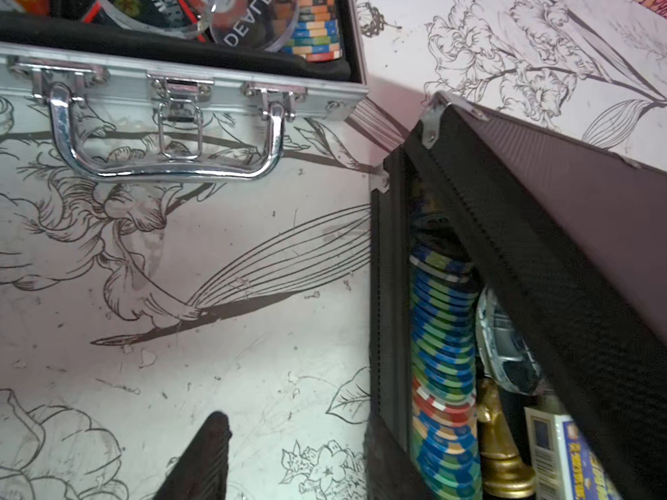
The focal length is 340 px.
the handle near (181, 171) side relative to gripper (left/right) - Left.
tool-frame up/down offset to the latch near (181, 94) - 74 mm up.
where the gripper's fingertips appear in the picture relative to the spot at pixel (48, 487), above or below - Above.
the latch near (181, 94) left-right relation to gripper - Left.
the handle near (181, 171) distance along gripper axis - 102 mm.
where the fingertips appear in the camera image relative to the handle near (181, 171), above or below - Below.
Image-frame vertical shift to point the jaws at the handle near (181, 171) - Up.
